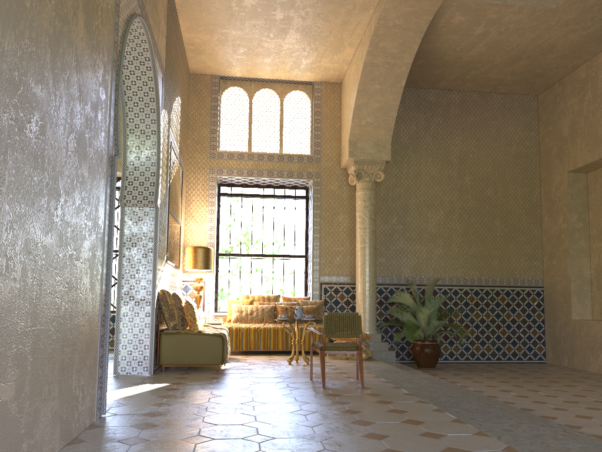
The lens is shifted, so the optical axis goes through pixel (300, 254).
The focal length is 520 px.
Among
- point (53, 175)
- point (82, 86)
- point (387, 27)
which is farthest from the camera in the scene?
point (387, 27)

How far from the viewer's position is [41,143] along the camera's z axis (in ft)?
13.4

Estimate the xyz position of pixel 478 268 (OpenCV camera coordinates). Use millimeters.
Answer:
(5373, 409, 15727)

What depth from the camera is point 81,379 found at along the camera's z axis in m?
5.28

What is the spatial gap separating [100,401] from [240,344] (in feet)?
24.3

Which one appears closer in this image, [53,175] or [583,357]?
[53,175]

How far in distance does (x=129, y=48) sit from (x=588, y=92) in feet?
39.1

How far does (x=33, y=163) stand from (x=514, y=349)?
48.8ft

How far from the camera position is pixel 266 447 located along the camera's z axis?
487 cm

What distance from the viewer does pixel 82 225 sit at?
5.17m

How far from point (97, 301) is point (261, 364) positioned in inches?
242

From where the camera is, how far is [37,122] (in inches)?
157

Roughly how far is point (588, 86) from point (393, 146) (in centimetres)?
541

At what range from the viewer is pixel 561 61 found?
46.5ft

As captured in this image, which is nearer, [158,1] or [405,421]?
[405,421]

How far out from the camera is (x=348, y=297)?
49.8 ft

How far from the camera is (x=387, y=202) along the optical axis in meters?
15.6

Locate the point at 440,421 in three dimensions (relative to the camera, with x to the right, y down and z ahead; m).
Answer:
(1.62, 1.93, 6.05)

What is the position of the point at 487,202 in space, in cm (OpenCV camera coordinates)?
(570, -162, 1595)

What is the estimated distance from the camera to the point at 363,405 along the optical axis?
6.92 m

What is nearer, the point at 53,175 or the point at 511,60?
the point at 53,175

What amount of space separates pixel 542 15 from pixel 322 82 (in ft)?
20.2

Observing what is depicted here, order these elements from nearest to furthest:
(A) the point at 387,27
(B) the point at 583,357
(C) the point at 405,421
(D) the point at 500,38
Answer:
(C) the point at 405,421 < (A) the point at 387,27 < (D) the point at 500,38 < (B) the point at 583,357
